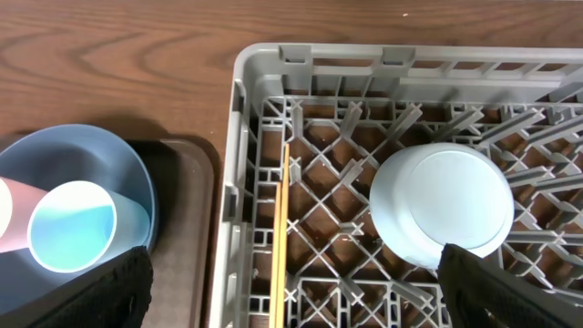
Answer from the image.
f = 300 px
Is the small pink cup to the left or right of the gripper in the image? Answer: Left
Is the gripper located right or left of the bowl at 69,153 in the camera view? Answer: Right
